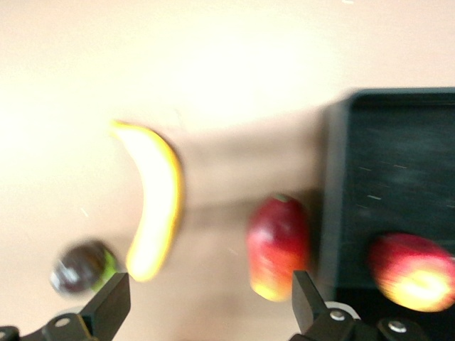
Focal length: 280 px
Would pushing the mango-like fruit at (279, 245) toward the gripper mean moving it leftward in the camera's view? yes
Suppose the camera faces due south. Is the small dark fruit at (82, 268) on the west or east side of the mango-like fruit at (279, 245)? east
Moving sideways at a steady speed, the small dark fruit at (82, 268) would exit the picture quickest by heading which way, right or left? left
